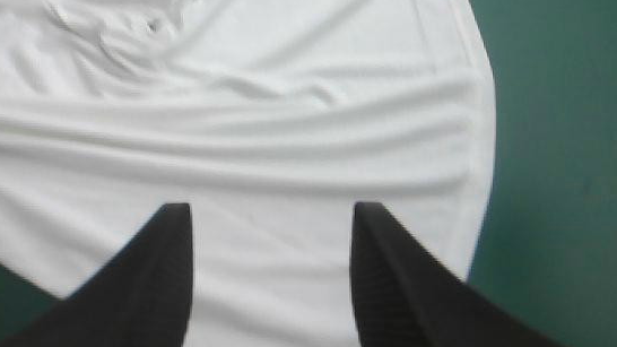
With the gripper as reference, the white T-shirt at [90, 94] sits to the left.
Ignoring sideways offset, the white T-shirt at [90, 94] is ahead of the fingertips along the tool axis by three hundred forty-three millimetres.
